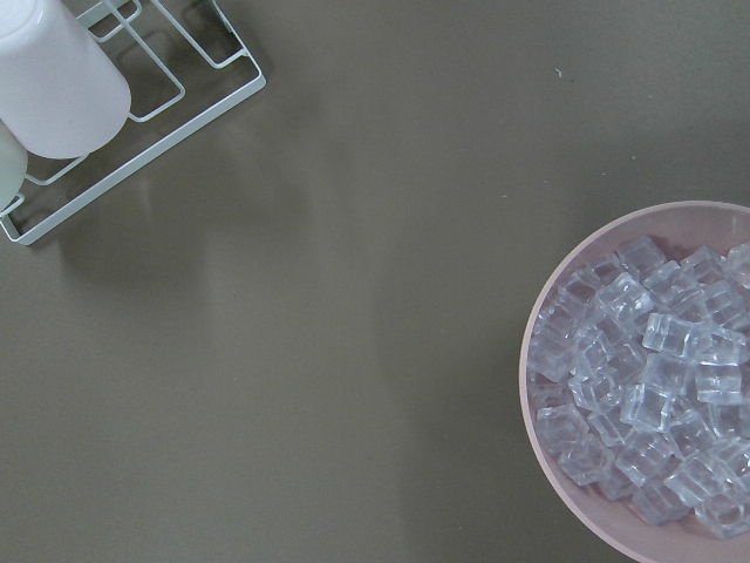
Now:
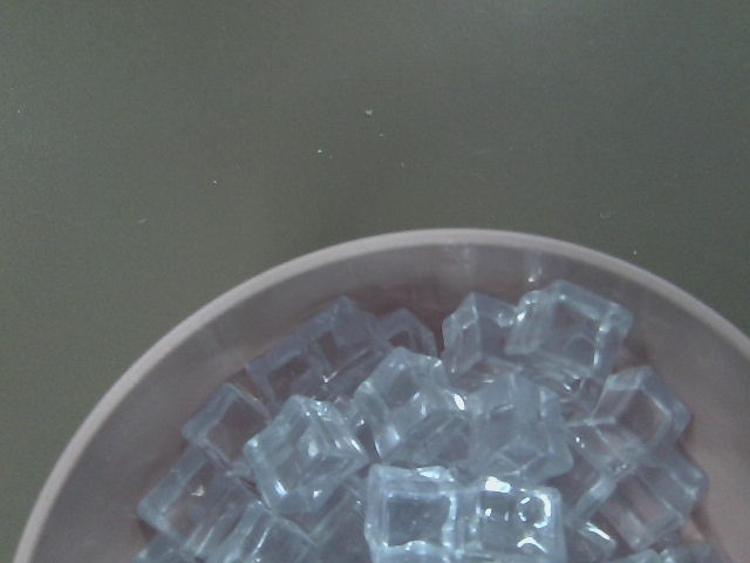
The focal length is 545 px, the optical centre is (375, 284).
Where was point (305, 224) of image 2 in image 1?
[590, 211]
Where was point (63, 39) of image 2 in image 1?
[475, 98]
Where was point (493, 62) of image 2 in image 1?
[704, 141]
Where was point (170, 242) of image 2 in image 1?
[516, 209]
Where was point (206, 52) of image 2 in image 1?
[549, 115]
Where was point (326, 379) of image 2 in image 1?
[634, 270]
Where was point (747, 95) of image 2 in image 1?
out of view
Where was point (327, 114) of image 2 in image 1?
[609, 155]
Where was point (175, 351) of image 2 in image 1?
[604, 232]
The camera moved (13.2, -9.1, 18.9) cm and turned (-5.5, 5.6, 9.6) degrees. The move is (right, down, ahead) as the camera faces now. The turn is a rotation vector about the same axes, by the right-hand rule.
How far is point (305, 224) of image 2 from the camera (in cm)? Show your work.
Same point in image 1: (590, 211)
Lens distortion: small
Without the rotation = (590, 211) rotated by (5.5, -5.6, -9.6) degrees = (515, 130)
Shift in x = 515 - 305 = 210 px
Pixels from centre = 515 - 375 = 140 px
Depth = (focal length * move right - pixels from centre * move ahead) / shift = (545 * 13.2 - 140 * 18.9) / 210 = (7194 - 2646) / 210 = 4548 / 210 = 21.7 cm
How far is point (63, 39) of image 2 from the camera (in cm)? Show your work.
Same point in image 1: (475, 98)
Lens distortion: small
Without the rotation = (475, 98) rotated by (5.5, -5.6, -9.6) degrees = (386, 30)
Shift in x = 386 - 63 = 323 px
Pixels from centre = 386 - 375 = 11 px
Depth = (focal length * move right - pixels from centre * move ahead) / shift = (545 * 13.2 - 11 * 18.9) / 323 = (7194 - 207.9) / 323 = 6986.1 / 323 = 21.6 cm
